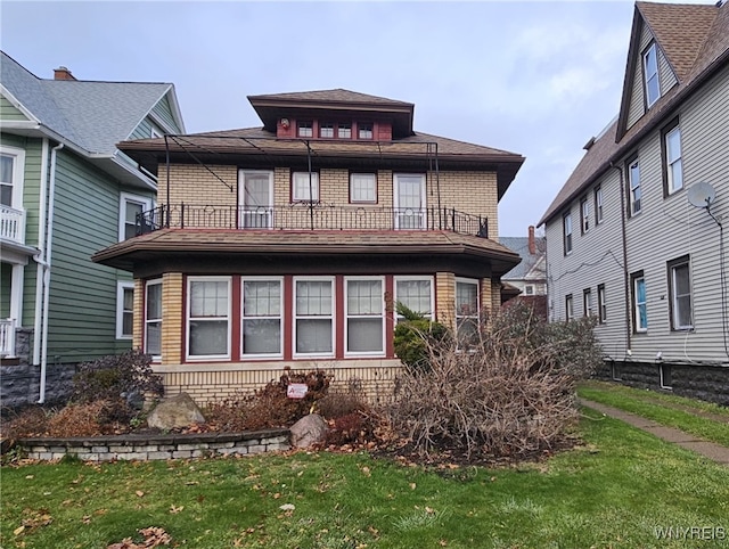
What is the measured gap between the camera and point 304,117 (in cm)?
1294

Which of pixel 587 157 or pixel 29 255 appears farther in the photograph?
pixel 587 157

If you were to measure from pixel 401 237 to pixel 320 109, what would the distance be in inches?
179

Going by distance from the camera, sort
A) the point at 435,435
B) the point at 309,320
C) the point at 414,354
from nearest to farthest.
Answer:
the point at 435,435 → the point at 414,354 → the point at 309,320

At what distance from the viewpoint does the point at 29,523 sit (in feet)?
16.0

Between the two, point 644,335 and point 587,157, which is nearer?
point 644,335

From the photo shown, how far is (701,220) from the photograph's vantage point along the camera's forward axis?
1023cm

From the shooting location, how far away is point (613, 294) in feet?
48.9

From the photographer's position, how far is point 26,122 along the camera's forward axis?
1148 cm

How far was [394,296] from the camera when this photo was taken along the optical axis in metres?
10.6

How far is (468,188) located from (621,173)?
5.34 meters

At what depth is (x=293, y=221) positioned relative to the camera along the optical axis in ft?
38.6

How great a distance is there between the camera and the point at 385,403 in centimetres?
795

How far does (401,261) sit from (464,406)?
4.51 meters

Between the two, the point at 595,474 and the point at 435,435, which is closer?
the point at 595,474

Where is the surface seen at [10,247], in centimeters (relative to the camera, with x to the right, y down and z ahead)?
(-811, -61, 1091)

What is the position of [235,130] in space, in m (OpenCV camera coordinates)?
(-3.70, -4.13, 13.62)

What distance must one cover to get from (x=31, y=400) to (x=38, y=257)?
3.42 m

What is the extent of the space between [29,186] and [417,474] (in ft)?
39.0

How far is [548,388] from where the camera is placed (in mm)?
6715

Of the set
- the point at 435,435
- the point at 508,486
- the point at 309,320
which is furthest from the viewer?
the point at 309,320

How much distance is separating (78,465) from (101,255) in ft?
16.2

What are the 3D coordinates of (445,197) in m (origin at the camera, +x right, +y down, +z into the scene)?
(2.09, -1.97, 12.21)
